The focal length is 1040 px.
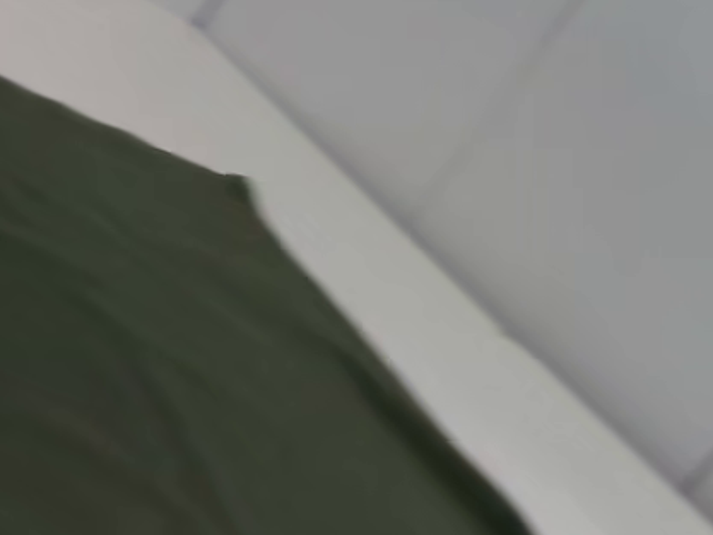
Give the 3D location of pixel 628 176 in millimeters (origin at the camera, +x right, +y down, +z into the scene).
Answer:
(266, -89, 1014)

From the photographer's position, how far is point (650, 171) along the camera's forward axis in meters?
1.00

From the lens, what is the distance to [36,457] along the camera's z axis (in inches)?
14.14

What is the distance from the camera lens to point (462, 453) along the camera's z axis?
599 millimetres

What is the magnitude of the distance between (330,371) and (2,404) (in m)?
0.25

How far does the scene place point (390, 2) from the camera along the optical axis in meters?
1.18

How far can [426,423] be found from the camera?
0.61 meters

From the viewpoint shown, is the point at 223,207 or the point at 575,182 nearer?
the point at 223,207

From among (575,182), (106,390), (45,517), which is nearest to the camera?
(45,517)

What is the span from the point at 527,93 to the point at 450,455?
0.58 m

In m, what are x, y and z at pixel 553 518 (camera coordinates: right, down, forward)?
(0.121, 0.155, 0.650)

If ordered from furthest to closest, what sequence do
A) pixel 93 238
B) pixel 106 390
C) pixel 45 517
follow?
pixel 93 238, pixel 106 390, pixel 45 517

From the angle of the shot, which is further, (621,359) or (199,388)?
(621,359)

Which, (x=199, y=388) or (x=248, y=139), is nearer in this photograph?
(x=199, y=388)

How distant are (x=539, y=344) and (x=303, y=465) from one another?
1.959ft

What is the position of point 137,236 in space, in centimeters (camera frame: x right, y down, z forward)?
(-12.3, -1.7, 58.8)

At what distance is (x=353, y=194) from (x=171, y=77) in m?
0.23

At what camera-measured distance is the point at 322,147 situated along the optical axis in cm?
120.3

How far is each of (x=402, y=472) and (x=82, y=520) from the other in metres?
0.23

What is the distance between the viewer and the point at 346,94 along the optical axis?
47.09 inches

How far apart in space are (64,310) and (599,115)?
0.71 metres

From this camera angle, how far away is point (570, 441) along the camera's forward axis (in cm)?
82.6

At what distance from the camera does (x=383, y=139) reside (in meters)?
1.16
